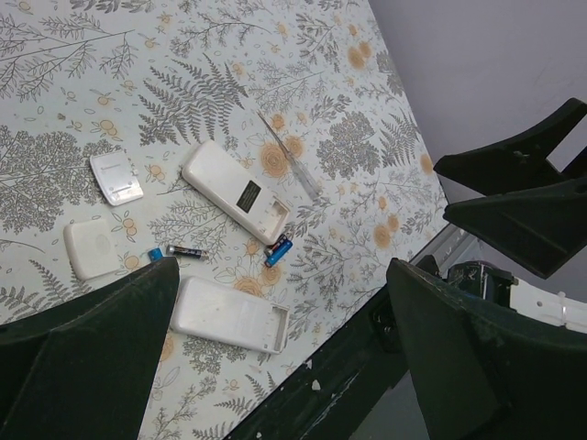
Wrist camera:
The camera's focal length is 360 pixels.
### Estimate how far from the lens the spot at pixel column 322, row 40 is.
55.9cm

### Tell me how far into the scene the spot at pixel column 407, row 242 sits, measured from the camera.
60.3cm

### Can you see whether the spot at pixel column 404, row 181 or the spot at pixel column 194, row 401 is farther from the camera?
the spot at pixel column 404, row 181

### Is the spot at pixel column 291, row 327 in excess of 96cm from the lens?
no

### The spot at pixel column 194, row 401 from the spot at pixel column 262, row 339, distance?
8.8cm

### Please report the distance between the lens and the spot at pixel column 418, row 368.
11.7cm

